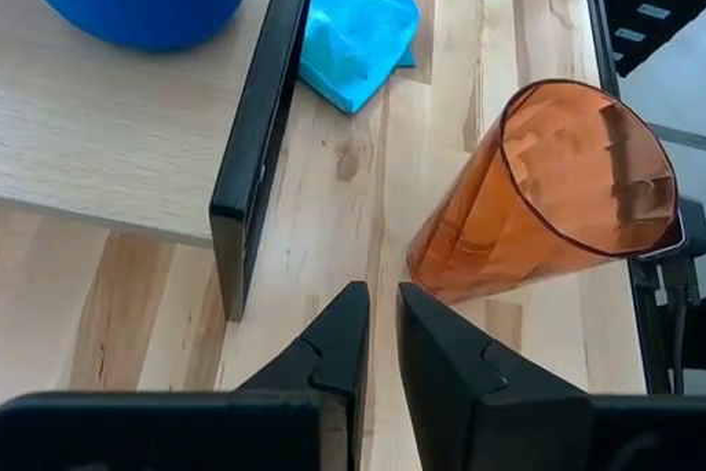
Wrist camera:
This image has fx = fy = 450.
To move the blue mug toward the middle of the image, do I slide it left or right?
right

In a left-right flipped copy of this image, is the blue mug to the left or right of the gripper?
right

